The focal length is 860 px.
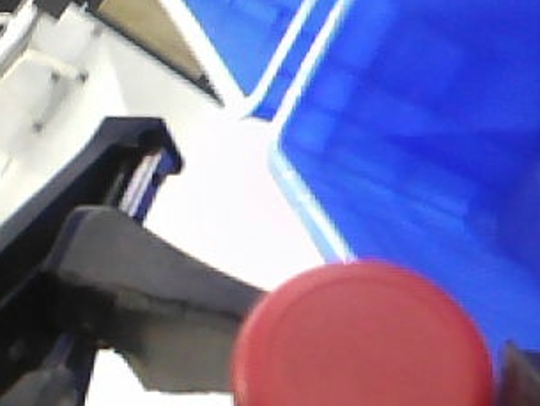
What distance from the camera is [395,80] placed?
0.491m

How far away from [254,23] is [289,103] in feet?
1.467

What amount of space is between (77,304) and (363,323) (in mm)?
95

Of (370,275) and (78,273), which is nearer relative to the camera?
(370,275)

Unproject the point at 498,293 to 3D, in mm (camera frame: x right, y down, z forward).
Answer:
(120, 47, 455)

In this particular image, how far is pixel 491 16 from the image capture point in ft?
1.609

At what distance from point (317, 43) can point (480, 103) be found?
0.354 feet

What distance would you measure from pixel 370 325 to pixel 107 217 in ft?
0.291

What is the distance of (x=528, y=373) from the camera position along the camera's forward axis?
0.347 ft

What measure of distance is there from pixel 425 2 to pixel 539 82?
93 millimetres

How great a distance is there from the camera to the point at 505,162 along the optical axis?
0.534 meters

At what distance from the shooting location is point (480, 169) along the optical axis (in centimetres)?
53.2

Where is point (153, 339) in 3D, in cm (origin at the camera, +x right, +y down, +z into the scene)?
(-2.6, 3.1, 19.5)

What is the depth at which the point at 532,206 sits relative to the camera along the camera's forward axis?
1.715 ft

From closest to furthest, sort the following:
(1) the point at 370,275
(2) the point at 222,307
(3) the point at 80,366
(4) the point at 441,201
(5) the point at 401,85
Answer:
(1) the point at 370,275, (2) the point at 222,307, (3) the point at 80,366, (5) the point at 401,85, (4) the point at 441,201

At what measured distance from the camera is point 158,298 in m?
0.185

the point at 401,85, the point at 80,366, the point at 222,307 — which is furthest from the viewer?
the point at 401,85

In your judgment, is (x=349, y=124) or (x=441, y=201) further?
(x=441, y=201)

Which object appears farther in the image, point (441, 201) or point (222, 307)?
point (441, 201)

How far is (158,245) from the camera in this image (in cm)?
19.1

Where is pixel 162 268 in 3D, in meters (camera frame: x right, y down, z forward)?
(-0.023, 0.014, 0.188)

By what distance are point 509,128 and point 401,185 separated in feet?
0.245

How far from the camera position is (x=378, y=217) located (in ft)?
1.503
